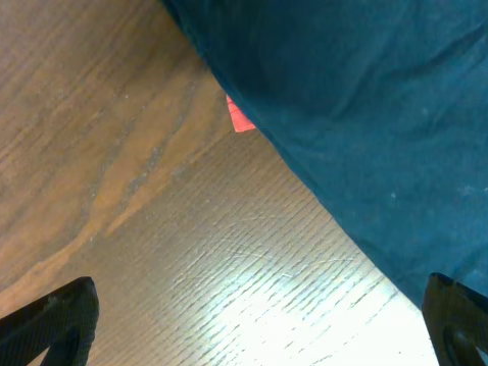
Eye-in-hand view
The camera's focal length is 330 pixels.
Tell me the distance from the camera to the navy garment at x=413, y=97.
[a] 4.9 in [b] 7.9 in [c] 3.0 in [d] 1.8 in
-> [b]
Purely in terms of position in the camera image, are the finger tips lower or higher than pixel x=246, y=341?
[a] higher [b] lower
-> [a]
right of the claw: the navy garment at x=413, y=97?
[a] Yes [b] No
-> [a]
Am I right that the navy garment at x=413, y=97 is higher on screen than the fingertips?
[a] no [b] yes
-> [b]
